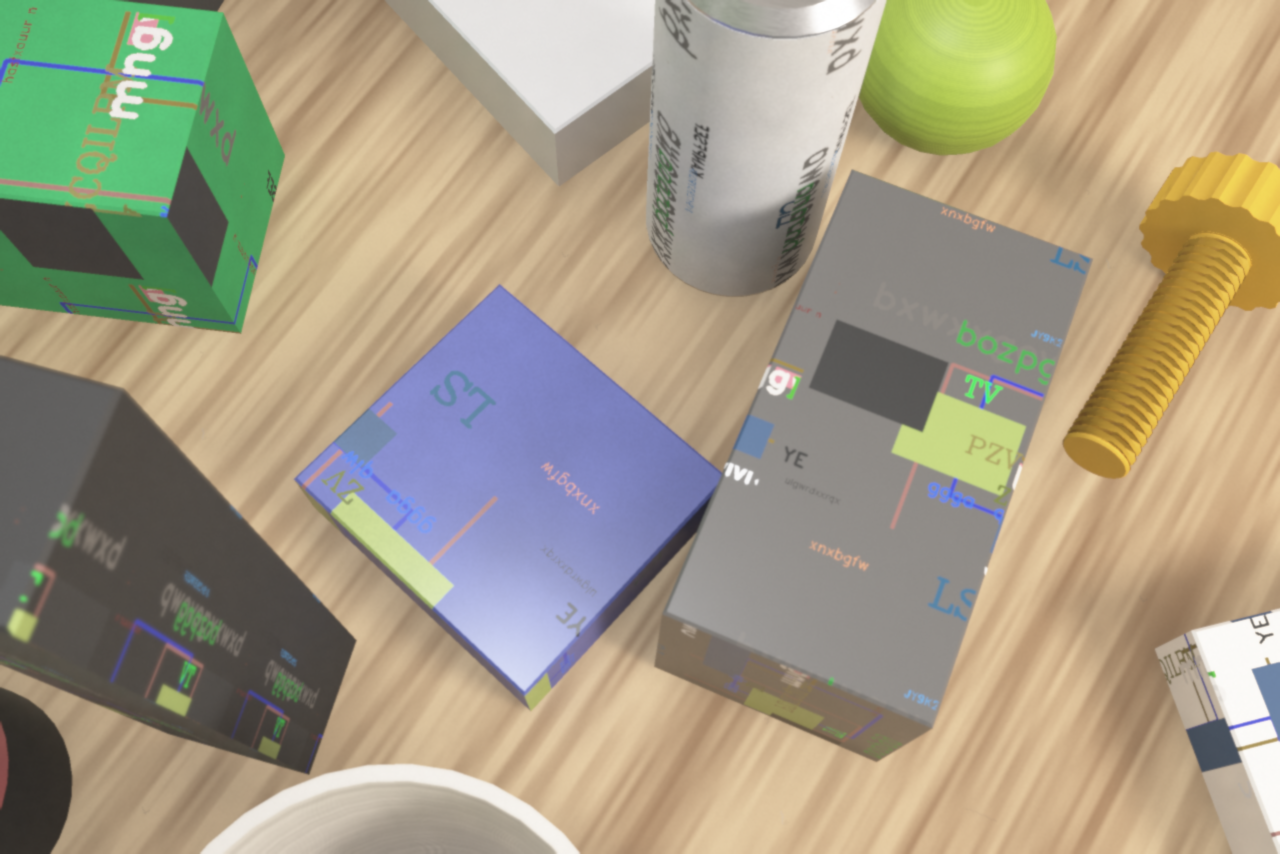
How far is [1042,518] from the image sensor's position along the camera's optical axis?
1.252ft

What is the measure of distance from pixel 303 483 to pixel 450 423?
42 millimetres

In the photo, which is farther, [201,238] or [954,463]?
[201,238]

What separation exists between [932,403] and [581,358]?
99 millimetres

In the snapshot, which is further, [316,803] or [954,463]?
[954,463]

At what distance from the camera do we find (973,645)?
368 mm

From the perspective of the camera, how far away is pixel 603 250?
0.409m

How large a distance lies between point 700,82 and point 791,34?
1.22 inches

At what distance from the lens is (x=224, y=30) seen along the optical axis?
13.96 inches

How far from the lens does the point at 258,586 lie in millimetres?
273

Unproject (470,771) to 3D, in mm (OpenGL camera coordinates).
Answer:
(-45, -92, -354)

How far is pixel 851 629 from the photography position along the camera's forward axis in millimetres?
300

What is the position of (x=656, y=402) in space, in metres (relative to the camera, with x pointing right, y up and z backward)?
(0.005, 0.007, -0.392)

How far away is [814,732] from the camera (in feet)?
1.162

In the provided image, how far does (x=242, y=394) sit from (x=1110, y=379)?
249 millimetres

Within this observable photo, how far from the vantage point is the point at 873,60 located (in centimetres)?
39.0

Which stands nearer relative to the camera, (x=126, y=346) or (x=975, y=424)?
(x=975, y=424)
